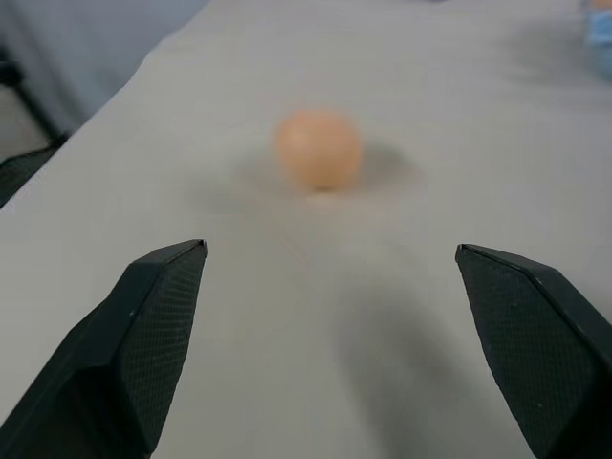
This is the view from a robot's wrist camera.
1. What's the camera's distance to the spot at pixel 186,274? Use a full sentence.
The image puts the spot at pixel 186,274 at a depth of 8.8 cm.
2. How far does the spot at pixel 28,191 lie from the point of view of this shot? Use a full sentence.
The spot at pixel 28,191 has a depth from the camera of 23.2 cm.
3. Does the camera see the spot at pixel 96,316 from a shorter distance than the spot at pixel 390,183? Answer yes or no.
Yes.
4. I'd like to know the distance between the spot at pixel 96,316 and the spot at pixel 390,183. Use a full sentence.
The spot at pixel 390,183 lies at a distance from the spot at pixel 96,316 of about 15.2 cm.
